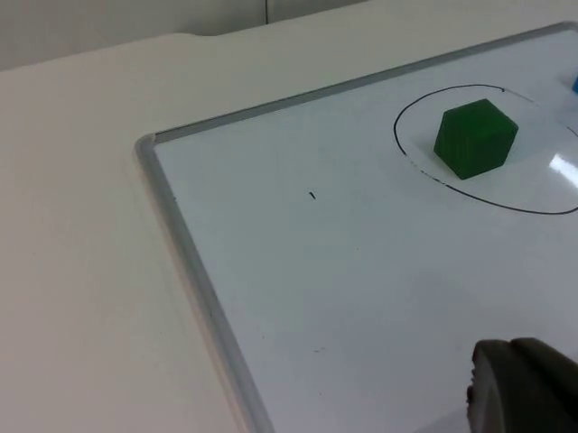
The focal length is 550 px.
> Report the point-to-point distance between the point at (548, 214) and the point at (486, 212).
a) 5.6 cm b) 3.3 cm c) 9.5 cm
a
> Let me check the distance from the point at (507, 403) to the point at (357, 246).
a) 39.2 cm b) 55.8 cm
a
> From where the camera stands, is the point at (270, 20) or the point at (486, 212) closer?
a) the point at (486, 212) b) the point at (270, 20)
a
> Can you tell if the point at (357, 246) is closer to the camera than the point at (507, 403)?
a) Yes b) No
b
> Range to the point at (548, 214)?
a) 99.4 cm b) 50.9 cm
b
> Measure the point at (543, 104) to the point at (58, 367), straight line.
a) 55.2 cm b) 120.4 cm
a
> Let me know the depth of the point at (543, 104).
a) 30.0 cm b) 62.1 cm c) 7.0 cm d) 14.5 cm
b
